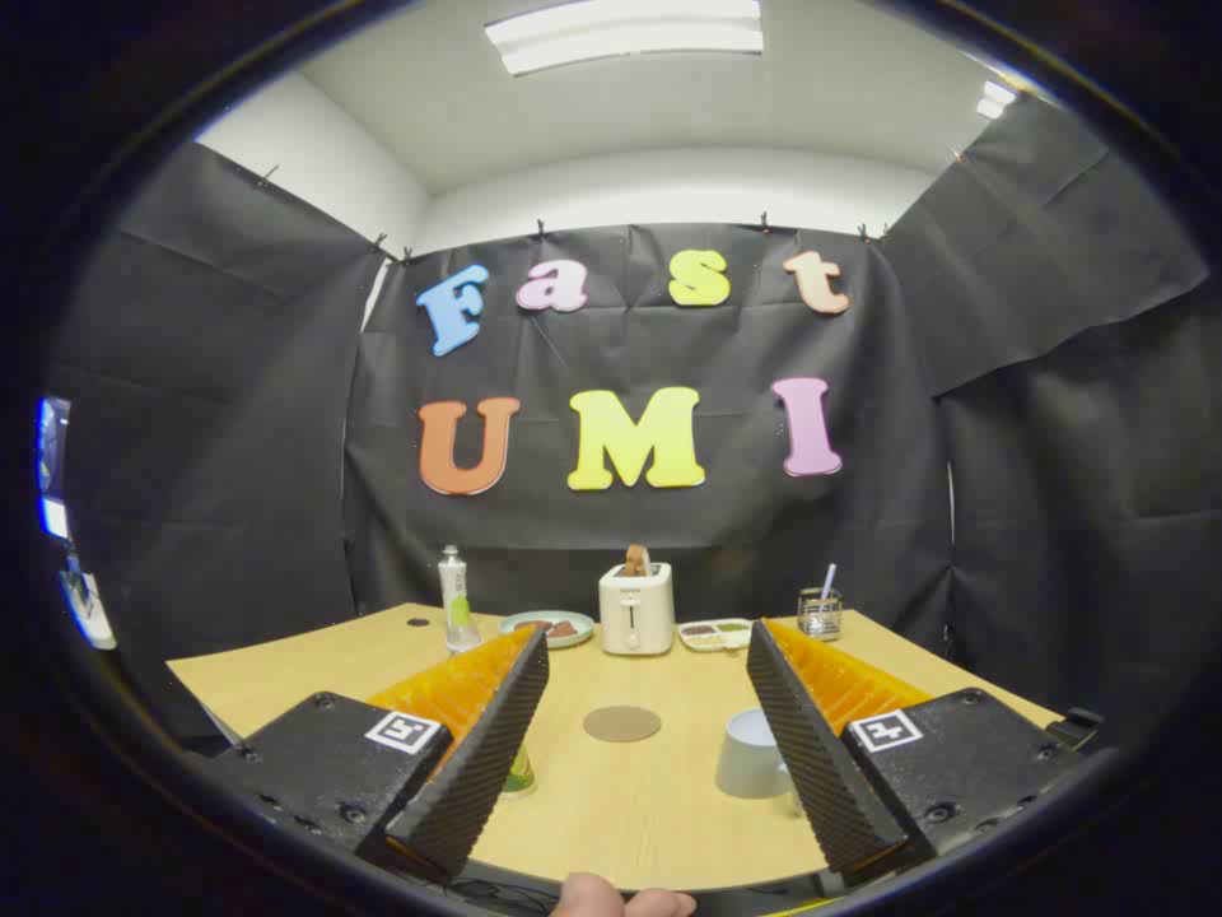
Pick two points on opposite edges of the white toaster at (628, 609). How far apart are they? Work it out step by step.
Physical size ≈ 13.0 cm
Edges: (600, 610), (673, 608)
Size in the image = √((673 − 600)² + (610 − 608)²) = 73 px
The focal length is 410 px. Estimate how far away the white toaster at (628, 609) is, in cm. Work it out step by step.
Depth = focal length × physical size / size in the image = 410 × 13.0 / 73 = 73.0 cm
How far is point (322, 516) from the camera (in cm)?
88.3
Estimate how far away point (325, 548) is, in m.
0.871
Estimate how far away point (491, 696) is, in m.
0.091
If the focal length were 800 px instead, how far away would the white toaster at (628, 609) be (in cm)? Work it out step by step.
Depth = focal length × physical size / size in the image = 800 × 13.0 / 73 = 142.5 cm
